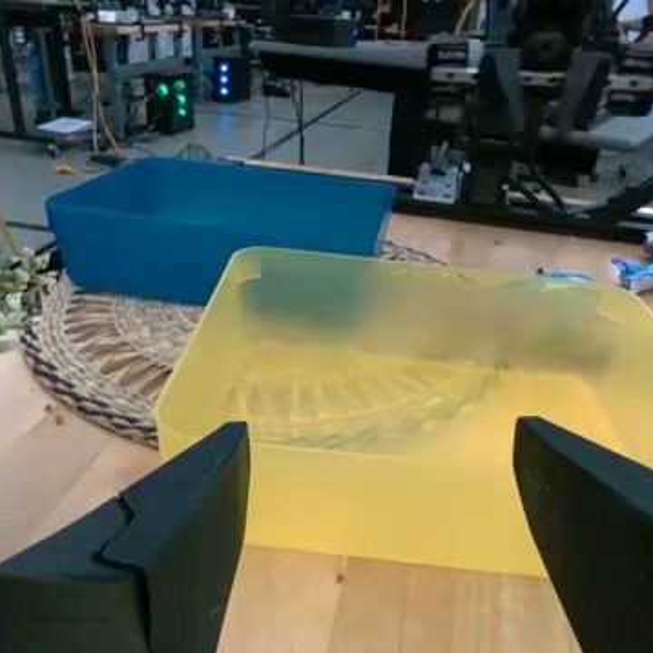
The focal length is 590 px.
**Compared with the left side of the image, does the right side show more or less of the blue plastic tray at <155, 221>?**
Less

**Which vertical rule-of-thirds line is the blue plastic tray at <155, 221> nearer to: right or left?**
Left

